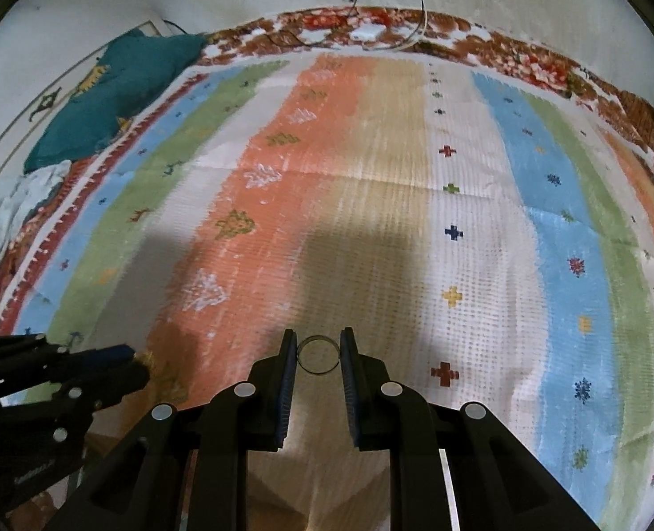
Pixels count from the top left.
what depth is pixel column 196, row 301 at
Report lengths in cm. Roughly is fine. 20 cm
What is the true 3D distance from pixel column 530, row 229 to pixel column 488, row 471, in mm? 238 mm
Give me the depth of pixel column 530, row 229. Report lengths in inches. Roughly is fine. 8 in
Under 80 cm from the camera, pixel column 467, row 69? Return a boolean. true
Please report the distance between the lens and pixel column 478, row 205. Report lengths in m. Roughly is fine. 0.22 m
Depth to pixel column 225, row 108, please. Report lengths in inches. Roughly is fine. 15 in
